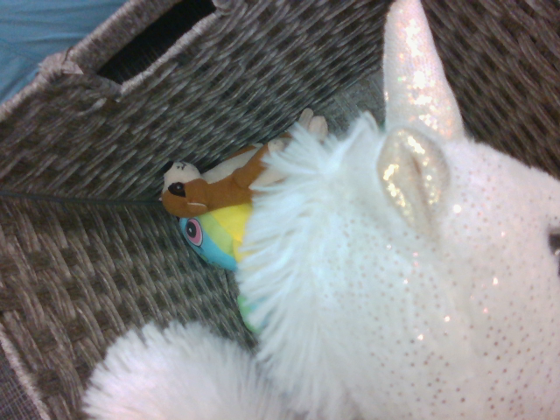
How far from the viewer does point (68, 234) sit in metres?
0.27

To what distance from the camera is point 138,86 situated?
0.734ft

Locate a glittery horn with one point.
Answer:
[418, 74]

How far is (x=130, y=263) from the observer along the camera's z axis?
0.30m

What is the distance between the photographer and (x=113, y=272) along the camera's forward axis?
286 millimetres

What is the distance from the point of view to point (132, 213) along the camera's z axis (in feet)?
1.09

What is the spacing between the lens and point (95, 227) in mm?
294

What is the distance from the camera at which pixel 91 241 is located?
0.28m
